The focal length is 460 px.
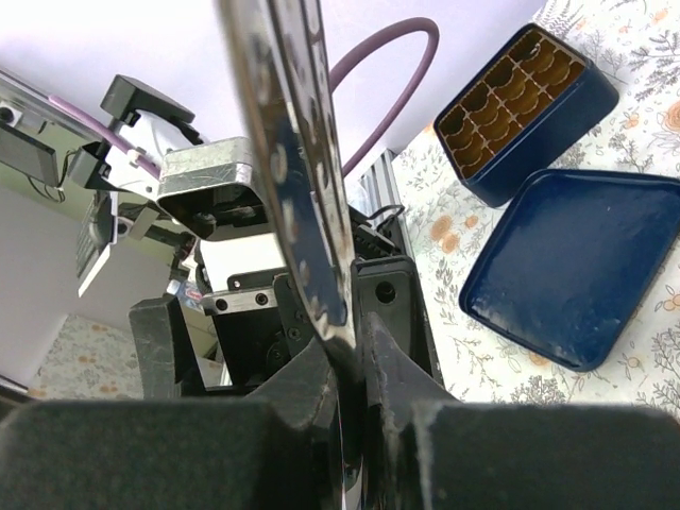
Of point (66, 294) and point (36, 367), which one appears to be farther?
point (66, 294)

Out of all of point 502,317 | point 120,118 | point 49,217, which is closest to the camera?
point 120,118

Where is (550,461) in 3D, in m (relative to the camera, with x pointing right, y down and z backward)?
(0.014, 0.014, -0.030)

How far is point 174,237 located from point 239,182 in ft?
4.813

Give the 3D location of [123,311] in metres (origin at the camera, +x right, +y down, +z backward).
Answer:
(-1.136, 0.300, -2.454)

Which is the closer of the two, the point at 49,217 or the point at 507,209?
the point at 507,209

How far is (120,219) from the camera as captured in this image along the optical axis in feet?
3.224

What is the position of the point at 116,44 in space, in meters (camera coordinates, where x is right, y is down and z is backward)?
(-0.359, -0.339, -0.752)

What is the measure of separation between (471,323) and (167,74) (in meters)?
0.644

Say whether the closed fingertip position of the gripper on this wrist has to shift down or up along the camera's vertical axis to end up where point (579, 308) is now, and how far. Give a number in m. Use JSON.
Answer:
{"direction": "down", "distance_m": 0.028}

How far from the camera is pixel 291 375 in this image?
0.088m

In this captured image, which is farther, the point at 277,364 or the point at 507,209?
the point at 507,209

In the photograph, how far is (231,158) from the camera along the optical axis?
181mm

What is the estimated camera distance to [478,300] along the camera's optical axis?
50.5 centimetres

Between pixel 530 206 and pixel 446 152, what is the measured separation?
0.143 meters

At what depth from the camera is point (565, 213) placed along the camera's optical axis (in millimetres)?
461

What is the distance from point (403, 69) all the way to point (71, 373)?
80.12 inches

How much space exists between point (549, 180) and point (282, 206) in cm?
50.0

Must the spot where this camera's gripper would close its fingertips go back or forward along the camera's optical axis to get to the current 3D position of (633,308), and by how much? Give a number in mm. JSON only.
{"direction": "forward", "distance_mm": 209}

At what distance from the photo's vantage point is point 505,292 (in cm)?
48.0

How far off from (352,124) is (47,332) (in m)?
1.972

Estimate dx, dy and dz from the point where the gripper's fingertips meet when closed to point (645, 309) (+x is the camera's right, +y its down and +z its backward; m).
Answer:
(0.239, 0.024, -0.205)

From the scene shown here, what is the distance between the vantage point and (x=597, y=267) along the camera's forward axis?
404mm

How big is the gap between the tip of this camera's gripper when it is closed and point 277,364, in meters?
0.084

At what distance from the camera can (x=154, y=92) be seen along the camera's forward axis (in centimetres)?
39.5

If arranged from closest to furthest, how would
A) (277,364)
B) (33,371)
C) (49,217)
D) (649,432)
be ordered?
1. (649,432)
2. (277,364)
3. (33,371)
4. (49,217)

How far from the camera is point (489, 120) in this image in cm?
59.0
